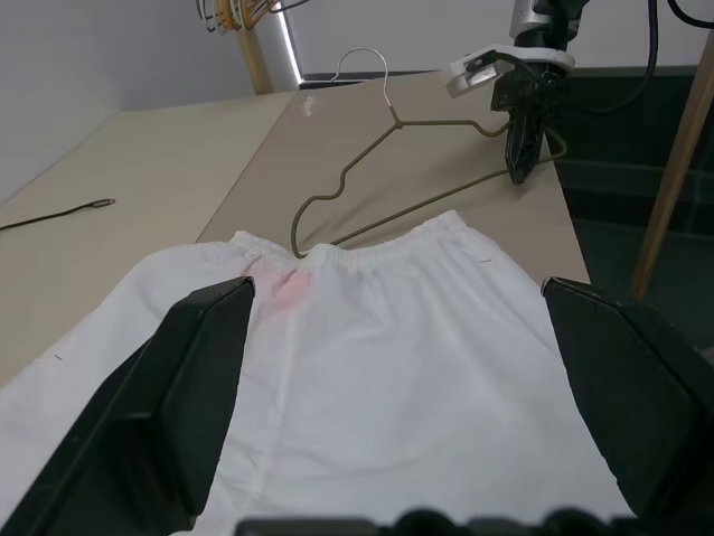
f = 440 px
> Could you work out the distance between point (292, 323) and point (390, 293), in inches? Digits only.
3.4
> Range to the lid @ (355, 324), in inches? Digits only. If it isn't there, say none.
none
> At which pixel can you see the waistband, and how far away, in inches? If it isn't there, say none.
(330, 256), 16.4 inches
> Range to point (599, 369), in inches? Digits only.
3.2
